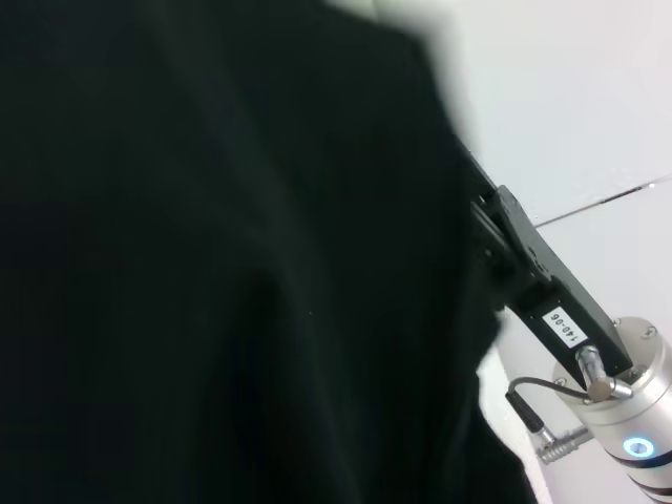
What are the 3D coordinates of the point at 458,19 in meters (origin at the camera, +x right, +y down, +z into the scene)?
(0.144, -0.264, 0.719)

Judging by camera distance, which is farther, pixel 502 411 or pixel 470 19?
pixel 470 19

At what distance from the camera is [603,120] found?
2.179ft

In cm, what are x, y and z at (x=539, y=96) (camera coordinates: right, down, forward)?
(22.4, -17.1, 68.8)

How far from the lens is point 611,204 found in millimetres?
664

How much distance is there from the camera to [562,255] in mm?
685

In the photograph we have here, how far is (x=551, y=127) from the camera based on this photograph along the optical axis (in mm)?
685

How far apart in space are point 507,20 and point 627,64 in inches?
5.21

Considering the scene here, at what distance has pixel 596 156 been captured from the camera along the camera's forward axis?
2.193ft

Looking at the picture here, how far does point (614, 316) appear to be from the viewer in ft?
2.189

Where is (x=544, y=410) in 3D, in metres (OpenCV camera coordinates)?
(0.240, 0.172, 0.718)

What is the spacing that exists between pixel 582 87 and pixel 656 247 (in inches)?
7.10

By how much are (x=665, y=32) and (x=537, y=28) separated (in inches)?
4.84

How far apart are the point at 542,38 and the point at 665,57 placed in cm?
12.1

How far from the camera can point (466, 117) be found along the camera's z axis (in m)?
0.720

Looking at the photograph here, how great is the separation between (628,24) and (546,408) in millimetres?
413

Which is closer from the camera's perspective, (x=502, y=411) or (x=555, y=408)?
(x=502, y=411)

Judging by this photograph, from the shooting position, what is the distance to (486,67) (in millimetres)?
709

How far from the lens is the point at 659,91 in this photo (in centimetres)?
64.2

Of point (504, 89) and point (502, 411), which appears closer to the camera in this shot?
point (502, 411)

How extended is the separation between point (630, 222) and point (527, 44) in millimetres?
216
